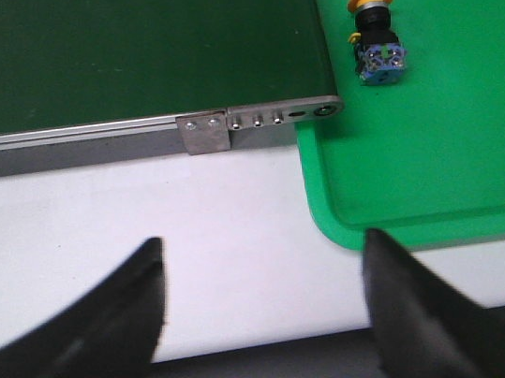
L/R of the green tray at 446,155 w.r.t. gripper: right
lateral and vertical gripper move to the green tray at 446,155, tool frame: right: 142 millimetres / down: 68 millimetres
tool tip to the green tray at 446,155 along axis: 244 millimetres
